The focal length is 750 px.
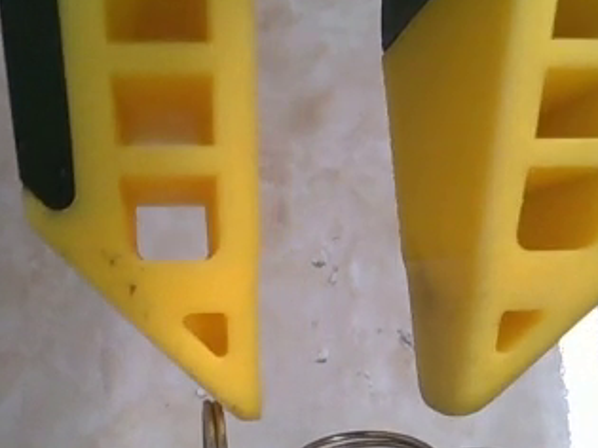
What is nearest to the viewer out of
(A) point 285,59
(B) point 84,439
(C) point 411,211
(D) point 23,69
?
(D) point 23,69

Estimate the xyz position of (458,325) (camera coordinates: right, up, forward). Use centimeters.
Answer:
(1.9, -1.2, 9.4)

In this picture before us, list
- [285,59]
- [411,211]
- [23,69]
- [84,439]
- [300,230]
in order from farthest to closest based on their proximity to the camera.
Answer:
[285,59]
[300,230]
[84,439]
[411,211]
[23,69]

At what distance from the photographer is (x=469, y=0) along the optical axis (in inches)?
3.65

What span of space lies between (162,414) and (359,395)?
8.6 cm

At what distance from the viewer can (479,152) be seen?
0.291 feet

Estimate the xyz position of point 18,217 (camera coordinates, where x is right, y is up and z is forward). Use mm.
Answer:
(-145, 4, 373)

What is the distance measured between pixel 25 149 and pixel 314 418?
264 millimetres

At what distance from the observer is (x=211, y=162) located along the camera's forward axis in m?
0.080

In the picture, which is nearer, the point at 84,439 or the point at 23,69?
the point at 23,69

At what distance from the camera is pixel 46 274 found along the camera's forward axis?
357mm

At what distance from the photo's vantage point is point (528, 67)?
82 millimetres

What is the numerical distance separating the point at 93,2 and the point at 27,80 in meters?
0.010

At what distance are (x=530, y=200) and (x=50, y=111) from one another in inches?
2.47

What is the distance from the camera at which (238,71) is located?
78 mm

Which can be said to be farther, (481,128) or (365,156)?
(365,156)

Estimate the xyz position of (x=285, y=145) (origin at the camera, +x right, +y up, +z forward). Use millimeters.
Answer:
(-7, 40, 388)

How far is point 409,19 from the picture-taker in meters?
0.118

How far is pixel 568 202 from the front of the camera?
95 millimetres

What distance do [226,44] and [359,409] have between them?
26.7cm

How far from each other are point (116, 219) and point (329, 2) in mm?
377

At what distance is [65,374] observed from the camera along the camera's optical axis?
1.090ft

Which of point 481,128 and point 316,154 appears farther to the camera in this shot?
point 316,154
